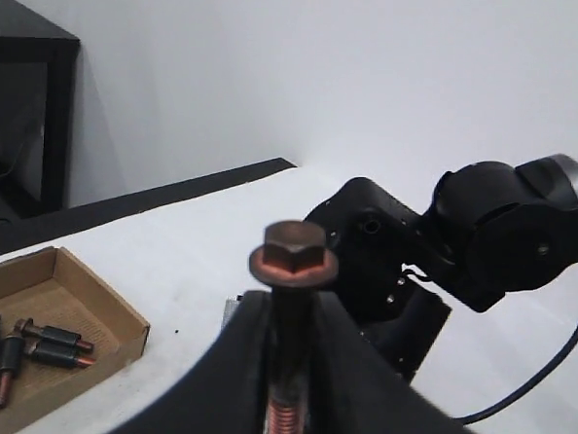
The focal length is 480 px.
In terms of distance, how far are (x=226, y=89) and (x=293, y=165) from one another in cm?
24.4

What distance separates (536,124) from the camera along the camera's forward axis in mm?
675

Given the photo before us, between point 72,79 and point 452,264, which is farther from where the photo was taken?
point 72,79

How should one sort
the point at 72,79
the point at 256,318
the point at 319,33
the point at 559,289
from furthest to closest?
the point at 72,79
the point at 319,33
the point at 559,289
the point at 256,318

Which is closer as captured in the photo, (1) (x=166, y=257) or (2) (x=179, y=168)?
(1) (x=166, y=257)

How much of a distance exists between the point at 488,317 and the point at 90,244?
1.817 feet

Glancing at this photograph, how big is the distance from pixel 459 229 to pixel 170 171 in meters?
1.073

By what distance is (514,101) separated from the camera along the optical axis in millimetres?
685

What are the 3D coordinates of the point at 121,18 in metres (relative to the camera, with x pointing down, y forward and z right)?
(-0.512, 1.226, -0.433)

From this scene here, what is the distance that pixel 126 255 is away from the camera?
2.024 feet

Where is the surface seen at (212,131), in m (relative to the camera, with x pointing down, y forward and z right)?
(-0.202, 1.128, -0.181)

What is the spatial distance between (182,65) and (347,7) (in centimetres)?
47.4

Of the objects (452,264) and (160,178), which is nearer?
(452,264)

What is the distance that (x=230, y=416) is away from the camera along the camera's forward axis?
0.067 m

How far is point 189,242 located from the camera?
673 millimetres

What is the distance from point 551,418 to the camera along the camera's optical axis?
55.9 centimetres

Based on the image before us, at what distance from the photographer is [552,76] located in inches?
25.37

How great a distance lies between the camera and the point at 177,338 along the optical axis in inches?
20.52

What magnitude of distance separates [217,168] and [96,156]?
0.538m

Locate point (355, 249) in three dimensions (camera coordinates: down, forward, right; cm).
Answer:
(2.0, 29.0, 4.0)

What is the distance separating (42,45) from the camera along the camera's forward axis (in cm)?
131.0

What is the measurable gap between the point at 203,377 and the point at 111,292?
452 mm

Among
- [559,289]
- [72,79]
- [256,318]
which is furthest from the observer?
[72,79]
